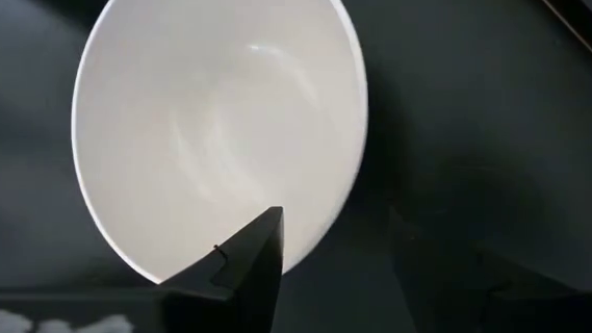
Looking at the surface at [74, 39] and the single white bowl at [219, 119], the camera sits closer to the single white bowl at [219, 119].
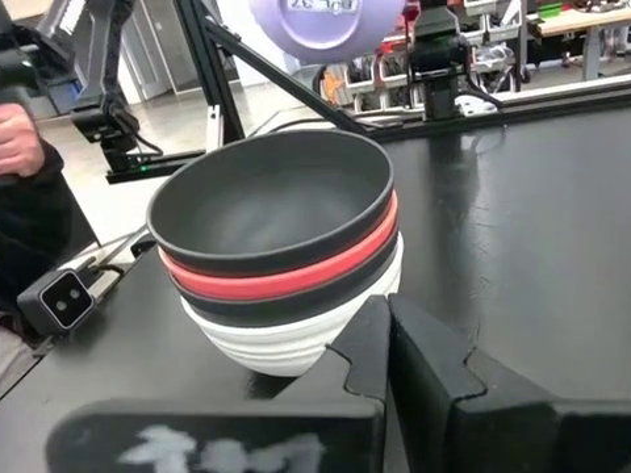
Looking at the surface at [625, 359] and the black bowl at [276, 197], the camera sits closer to the surface at [625, 359].
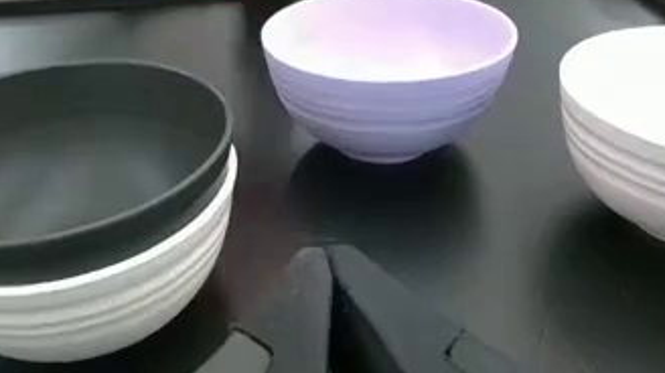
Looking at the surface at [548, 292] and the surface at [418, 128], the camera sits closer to the surface at [548, 292].
